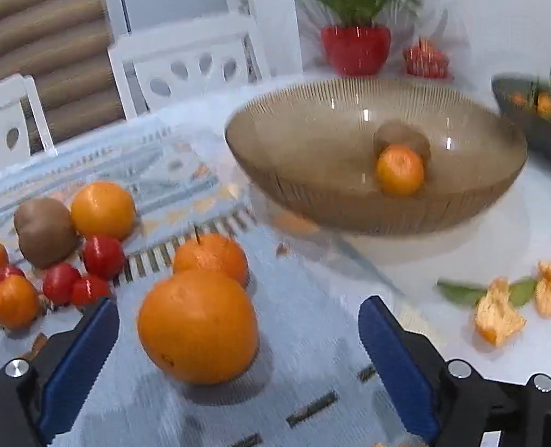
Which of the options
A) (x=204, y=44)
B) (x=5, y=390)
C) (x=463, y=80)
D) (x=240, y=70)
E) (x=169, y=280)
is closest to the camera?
(x=5, y=390)

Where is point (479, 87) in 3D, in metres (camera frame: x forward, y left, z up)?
(0.554, -0.426, 0.268)

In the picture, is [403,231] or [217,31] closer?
[403,231]

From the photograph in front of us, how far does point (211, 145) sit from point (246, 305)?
28.6 cm

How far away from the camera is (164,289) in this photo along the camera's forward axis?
143 millimetres

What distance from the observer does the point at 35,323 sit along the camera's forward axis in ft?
0.625

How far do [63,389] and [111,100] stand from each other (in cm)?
189.6

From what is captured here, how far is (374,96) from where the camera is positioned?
1.221 feet

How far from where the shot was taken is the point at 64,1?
1.193m

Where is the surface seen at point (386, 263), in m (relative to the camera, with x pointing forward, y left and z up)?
(0.236, -0.082, -0.030)

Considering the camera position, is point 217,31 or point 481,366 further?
point 217,31

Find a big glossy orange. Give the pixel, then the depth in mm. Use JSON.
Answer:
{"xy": [197, 326], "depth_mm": 132}

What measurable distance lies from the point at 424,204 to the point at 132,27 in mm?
1185

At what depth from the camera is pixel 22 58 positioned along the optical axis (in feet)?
4.001

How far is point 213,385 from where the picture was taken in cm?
15.6

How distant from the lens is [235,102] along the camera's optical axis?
1.929 feet

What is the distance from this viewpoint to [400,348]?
0.278 feet

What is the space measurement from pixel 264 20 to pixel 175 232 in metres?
0.773
